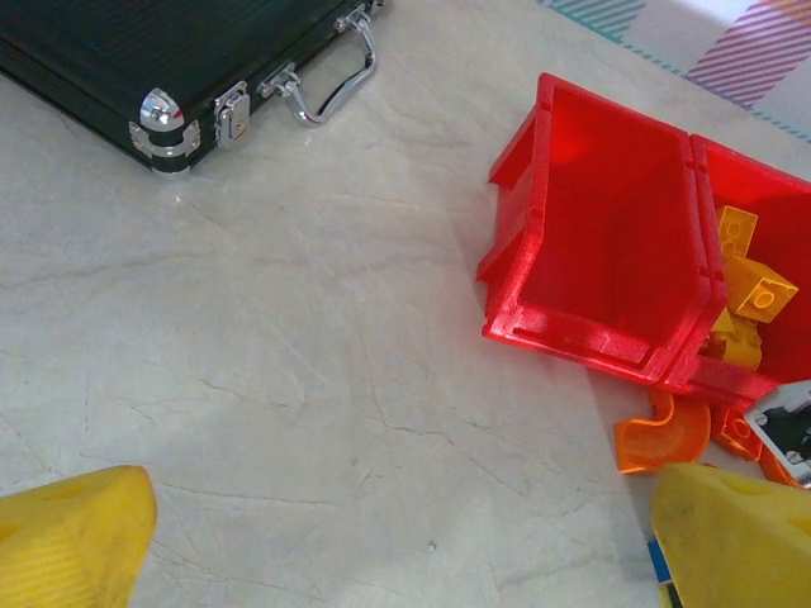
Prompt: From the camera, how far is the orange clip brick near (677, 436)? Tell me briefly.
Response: Roughly 32.0 cm from the viewpoint.

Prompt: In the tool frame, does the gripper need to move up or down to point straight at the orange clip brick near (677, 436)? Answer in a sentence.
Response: It's down in the gripper's frame.

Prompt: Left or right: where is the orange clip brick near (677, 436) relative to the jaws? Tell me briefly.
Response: Right, as far as I can tell.

